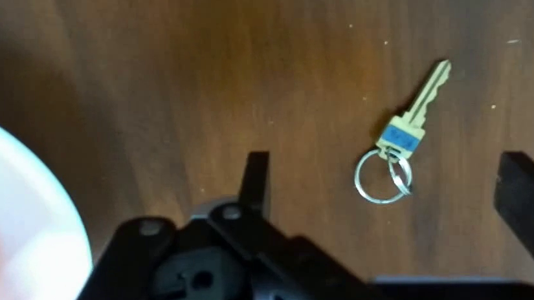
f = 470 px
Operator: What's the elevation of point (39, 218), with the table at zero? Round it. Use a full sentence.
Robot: Measured up from the table, point (39, 218) is at 2 cm.
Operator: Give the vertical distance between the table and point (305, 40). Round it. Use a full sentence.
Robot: Measured up from the table, point (305, 40) is at 0 cm.
